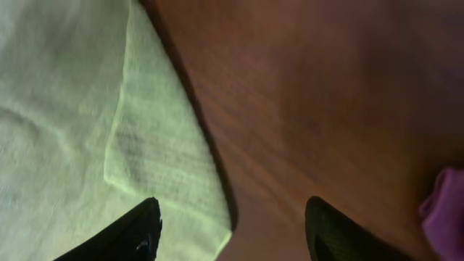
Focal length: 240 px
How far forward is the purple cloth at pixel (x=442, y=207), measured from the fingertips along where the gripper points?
115 millimetres

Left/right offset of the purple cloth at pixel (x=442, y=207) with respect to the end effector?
right by 219 millimetres

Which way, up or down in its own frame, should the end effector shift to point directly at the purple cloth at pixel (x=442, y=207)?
down

